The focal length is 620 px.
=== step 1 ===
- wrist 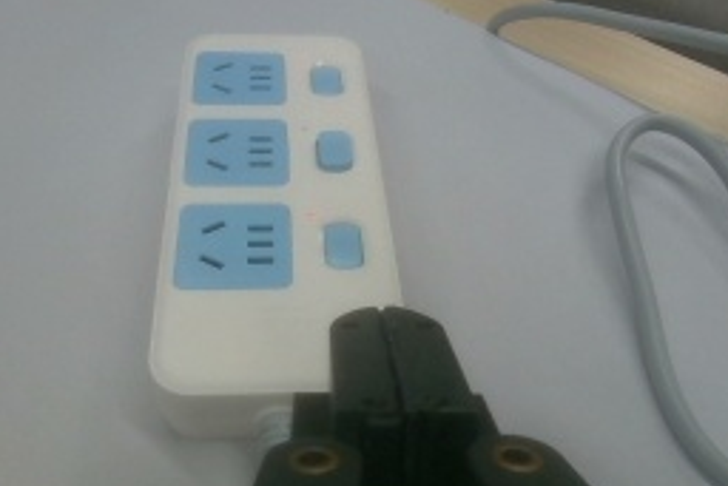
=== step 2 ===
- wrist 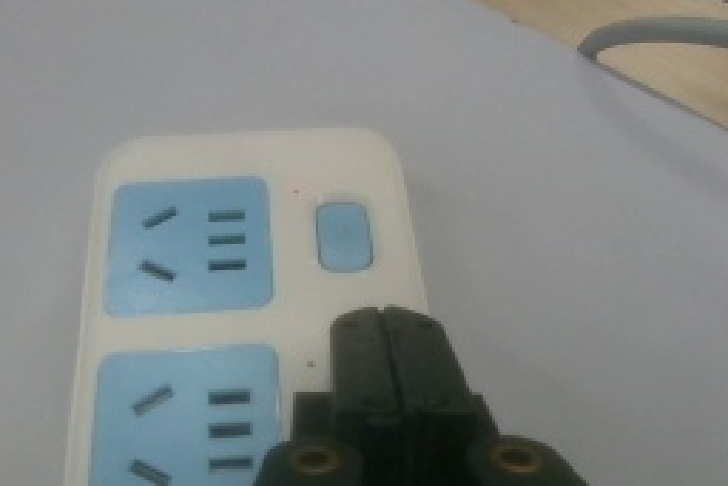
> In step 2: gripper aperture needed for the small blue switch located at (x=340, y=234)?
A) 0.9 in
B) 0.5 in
B)
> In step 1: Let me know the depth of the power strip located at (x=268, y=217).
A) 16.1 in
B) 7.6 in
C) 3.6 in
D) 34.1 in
B)
